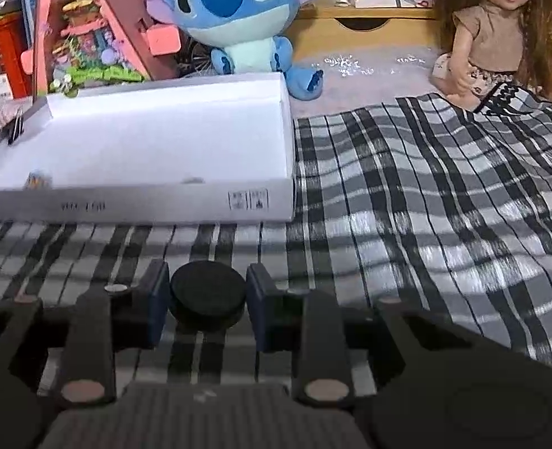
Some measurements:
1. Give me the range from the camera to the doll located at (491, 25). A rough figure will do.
42 cm.
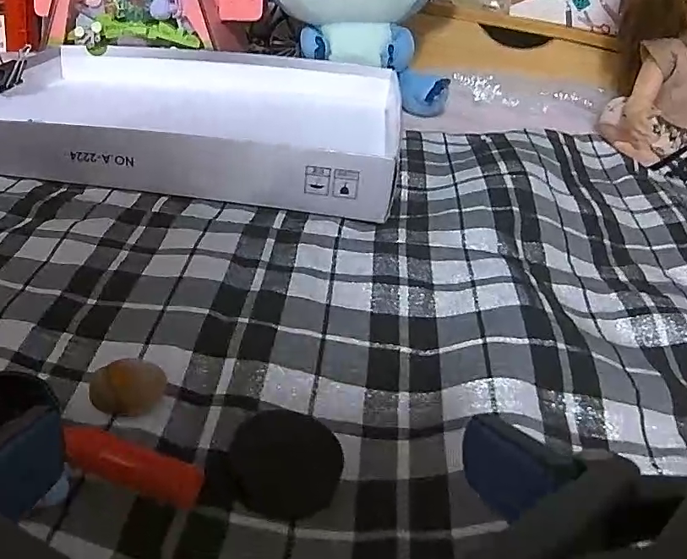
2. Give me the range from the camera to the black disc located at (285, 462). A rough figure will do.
18 cm.
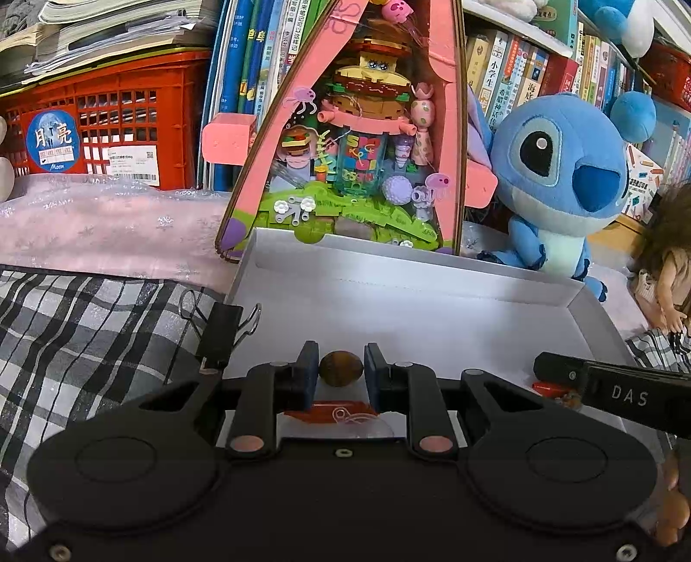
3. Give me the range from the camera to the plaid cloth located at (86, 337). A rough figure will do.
14 cm.
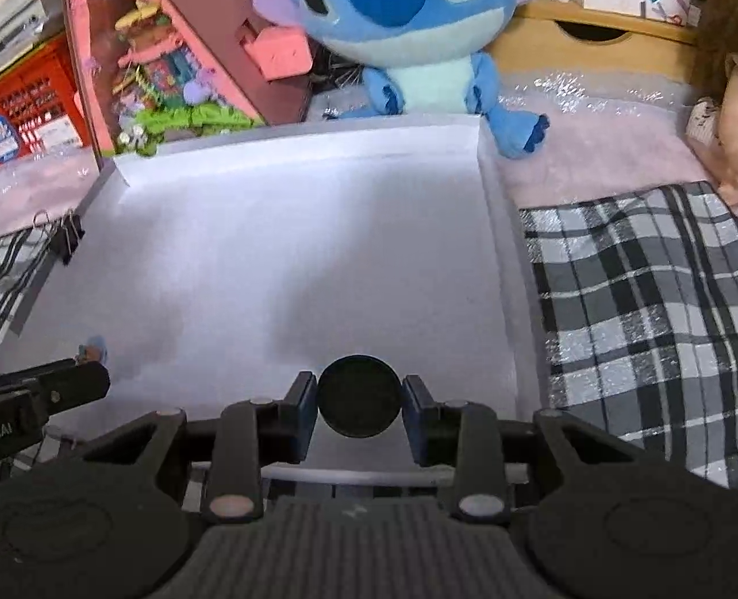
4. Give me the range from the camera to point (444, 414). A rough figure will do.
10 cm.
